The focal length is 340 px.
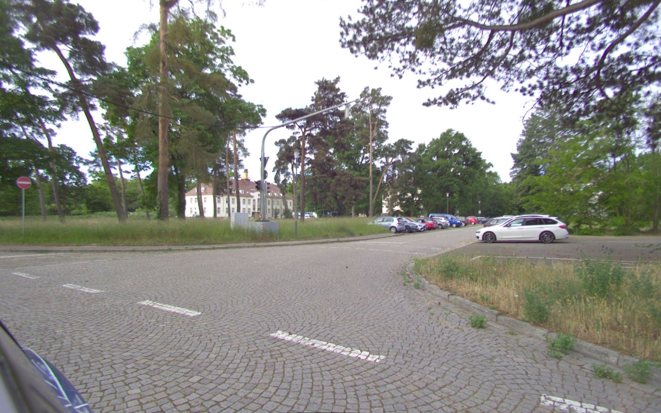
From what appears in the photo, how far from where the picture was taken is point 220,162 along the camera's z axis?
21824 millimetres

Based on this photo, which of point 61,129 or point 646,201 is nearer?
point 61,129

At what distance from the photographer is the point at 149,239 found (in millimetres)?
17585

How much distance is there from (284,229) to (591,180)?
20987 millimetres

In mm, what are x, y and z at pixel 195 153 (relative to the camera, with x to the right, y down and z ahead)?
(-7284, -2835, 19261)

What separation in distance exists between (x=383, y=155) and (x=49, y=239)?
68850 mm

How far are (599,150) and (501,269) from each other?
2231 cm

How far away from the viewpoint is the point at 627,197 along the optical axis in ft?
70.6

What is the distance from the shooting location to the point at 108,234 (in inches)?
679

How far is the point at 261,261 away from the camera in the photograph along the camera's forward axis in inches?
462

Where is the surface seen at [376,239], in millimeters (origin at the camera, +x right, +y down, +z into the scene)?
(3583, 2301, 24131)

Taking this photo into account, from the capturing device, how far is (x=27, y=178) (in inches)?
852

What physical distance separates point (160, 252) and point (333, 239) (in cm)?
1046

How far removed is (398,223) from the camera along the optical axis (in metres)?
30.3

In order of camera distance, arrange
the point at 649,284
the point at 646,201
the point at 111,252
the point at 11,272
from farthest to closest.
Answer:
the point at 646,201
the point at 111,252
the point at 11,272
the point at 649,284

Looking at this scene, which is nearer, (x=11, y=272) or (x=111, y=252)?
(x=11, y=272)

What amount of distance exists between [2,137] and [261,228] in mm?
15047

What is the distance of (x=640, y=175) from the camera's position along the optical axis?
22785 millimetres

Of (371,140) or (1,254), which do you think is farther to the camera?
(371,140)

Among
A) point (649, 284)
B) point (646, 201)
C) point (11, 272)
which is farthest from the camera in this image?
point (646, 201)

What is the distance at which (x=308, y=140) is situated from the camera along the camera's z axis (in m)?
34.9

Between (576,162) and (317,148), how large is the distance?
21508mm

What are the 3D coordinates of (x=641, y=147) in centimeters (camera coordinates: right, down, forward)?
(2180, -386, 2371)
